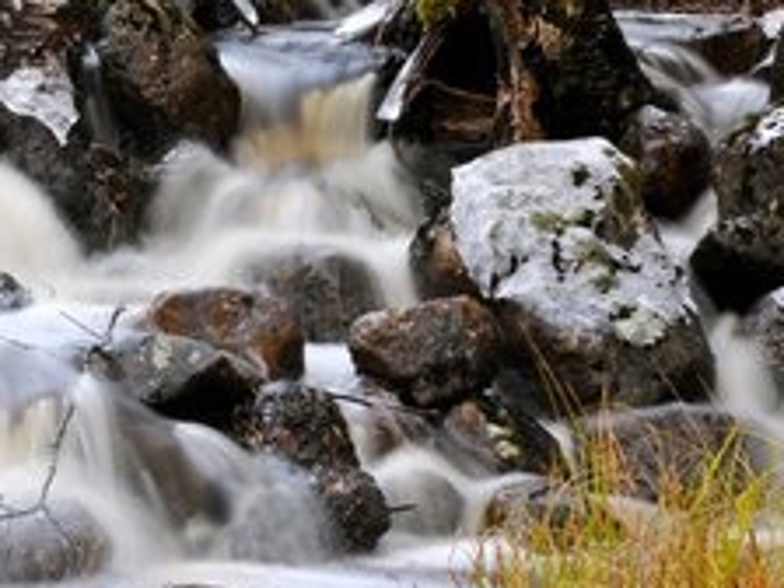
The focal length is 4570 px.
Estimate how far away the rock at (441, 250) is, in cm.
1581.1
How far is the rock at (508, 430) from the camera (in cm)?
1389.4
